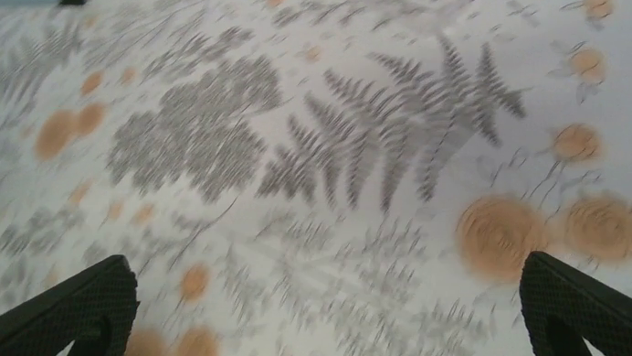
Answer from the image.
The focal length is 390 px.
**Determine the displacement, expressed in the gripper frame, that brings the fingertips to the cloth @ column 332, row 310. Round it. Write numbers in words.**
right: zero centimetres, then down: nine centimetres, then forward: seven centimetres

